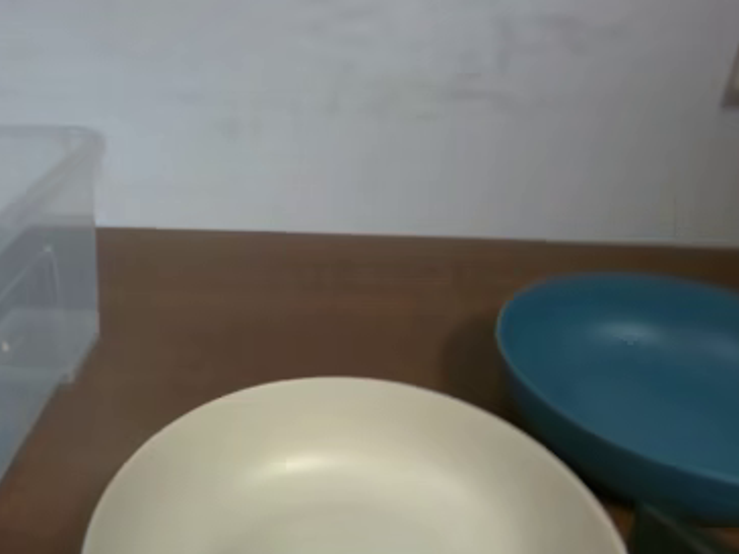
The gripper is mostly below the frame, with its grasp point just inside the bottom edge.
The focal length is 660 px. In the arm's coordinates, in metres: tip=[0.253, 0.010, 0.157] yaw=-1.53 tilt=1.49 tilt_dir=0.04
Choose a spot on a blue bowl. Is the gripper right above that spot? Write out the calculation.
Blue bowl: pixel (707, 402)
Where the gripper would land: below the image
Gap right in the image ≈ 0.261 m
Gap up in the image ≈ 0.256 m
Image right, in the arm's axes = (cos(yaw), sin(yaw)) = (cos(-1.53), sin(-1.53)) = (0.041, -0.999)
Image up, in the arm's axes = (-sin(yaw), cos(yaw)) = (0.999, 0.041)
Move = gap right * image right + gap up * image up = 0.261 * (0.041, -0.999) + 0.256 * (0.999, 0.041) = (0.266, -0.250) m
Target = tip + move = (0.253, 0.010) + (0.266, -0.250) = (0.519, -0.240) m
Distance to move = sqrt(0.266^2 + (-0.250)^2) = 0.365 m
Lined up (within 0.02 m)? 0.365 >= 0.02, so no
